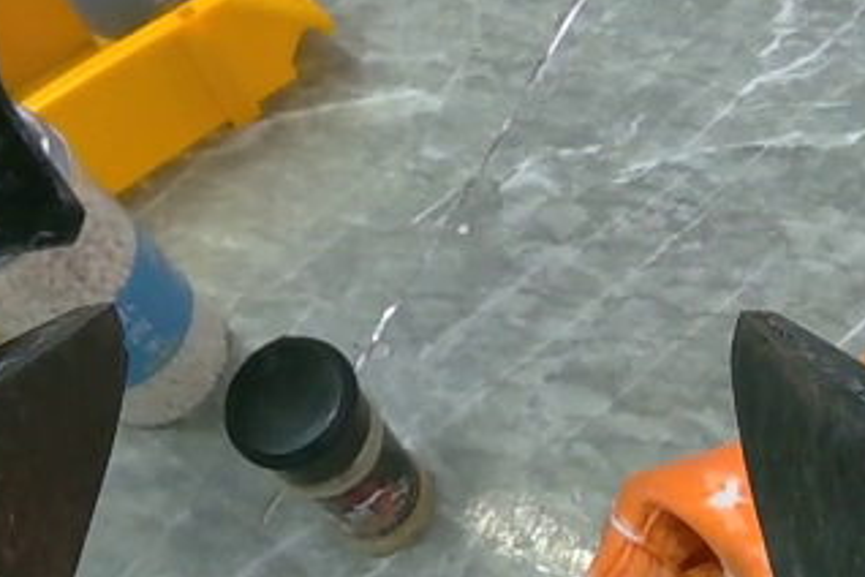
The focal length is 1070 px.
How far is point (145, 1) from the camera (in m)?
0.48
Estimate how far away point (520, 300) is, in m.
0.43
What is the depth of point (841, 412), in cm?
10.6
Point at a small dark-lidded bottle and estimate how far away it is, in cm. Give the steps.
Pixel: (303, 420)
Edges: (285, 480), (376, 416)
Size in pixels = sqrt((376 - 285)^2 + (480 - 416)^2) = 111 px
Physical size: about 3.3 cm
Depth = focal length * physical size / size in pixels = 1070 * 3.3 / 111 = 31.8 cm
